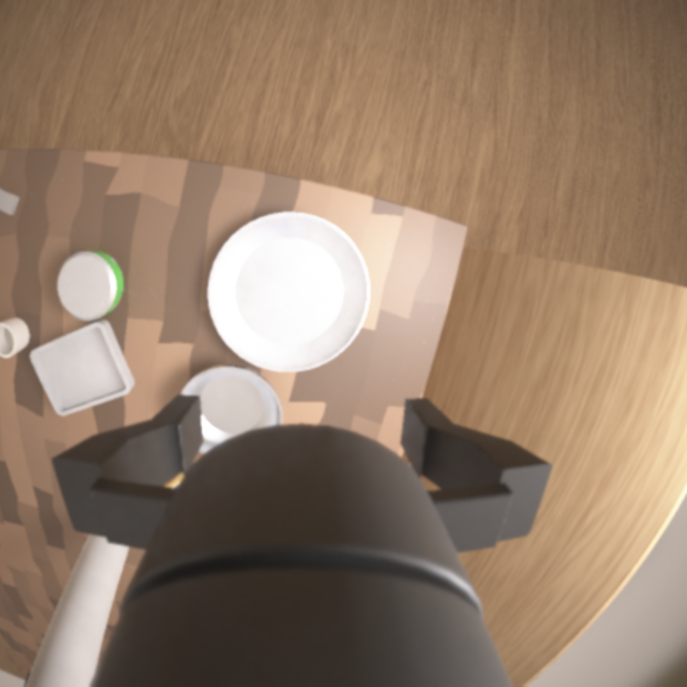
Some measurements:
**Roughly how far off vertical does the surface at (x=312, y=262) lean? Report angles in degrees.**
90

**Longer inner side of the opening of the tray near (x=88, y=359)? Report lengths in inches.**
4.9

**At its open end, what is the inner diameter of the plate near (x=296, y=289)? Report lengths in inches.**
7.6

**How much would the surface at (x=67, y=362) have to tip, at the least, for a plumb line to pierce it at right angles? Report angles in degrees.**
0

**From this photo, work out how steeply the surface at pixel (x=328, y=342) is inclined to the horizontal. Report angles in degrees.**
27

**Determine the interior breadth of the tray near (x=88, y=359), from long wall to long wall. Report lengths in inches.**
3.6

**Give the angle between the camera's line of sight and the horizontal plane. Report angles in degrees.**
70

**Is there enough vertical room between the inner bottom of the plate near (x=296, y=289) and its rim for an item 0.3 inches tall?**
Yes

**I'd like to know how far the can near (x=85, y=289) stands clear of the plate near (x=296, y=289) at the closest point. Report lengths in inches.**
4.5

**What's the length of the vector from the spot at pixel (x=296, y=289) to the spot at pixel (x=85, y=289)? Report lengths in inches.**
10.4

